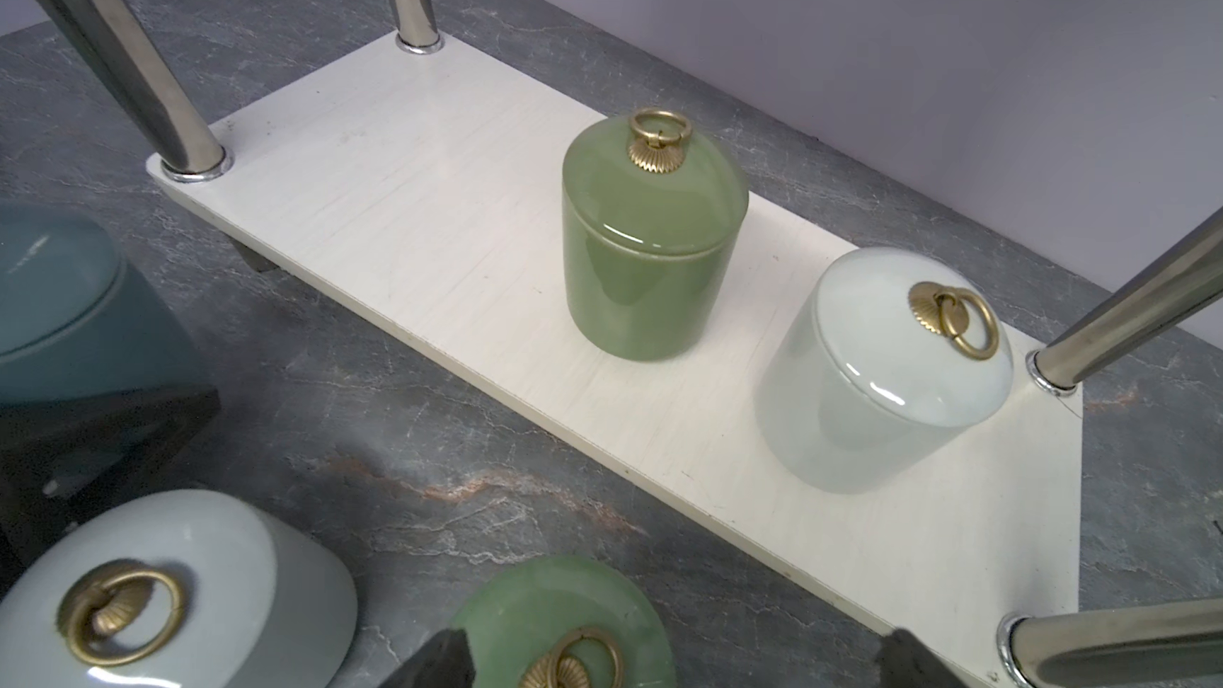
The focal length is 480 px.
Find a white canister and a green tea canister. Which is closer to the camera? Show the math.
White canister: at (170, 626), depth ≈ 13.8 cm
Green tea canister: at (647, 258), depth ≈ 17.7 cm
Comparison: 13.8 < 17.7
Closer: white canister
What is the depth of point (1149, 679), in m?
0.158
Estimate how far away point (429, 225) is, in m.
0.257
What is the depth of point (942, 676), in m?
0.078
